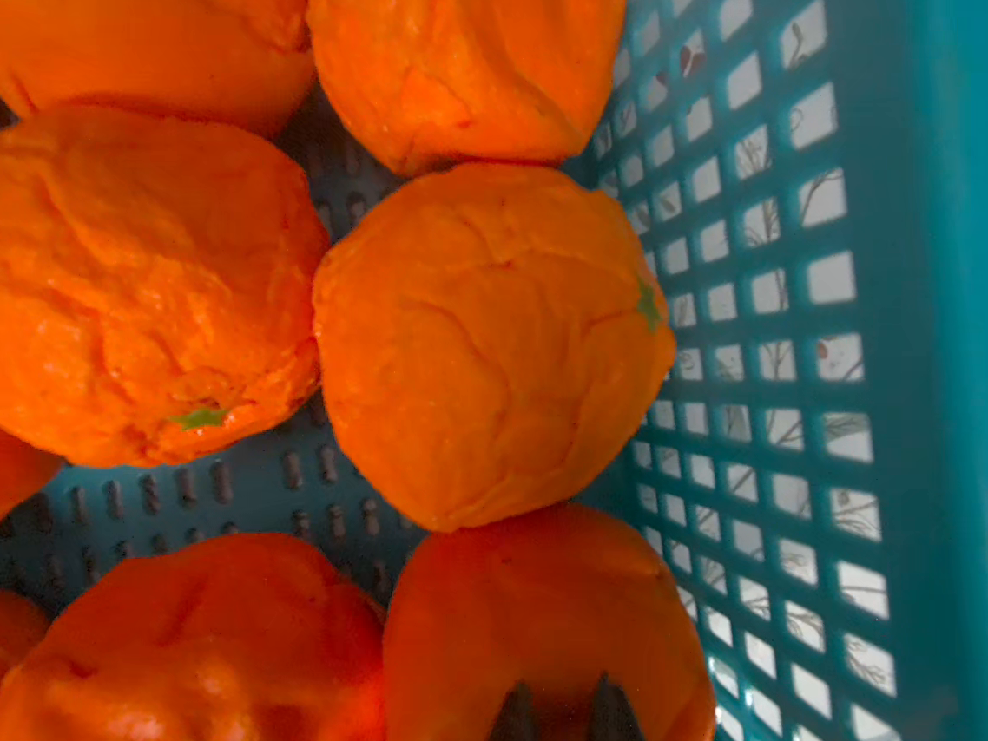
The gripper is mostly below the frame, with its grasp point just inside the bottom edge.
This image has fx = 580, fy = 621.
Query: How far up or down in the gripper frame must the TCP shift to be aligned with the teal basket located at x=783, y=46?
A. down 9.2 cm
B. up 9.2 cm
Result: B
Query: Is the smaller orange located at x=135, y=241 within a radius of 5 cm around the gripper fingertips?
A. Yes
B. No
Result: B
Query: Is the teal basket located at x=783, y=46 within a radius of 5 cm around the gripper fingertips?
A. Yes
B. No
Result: B
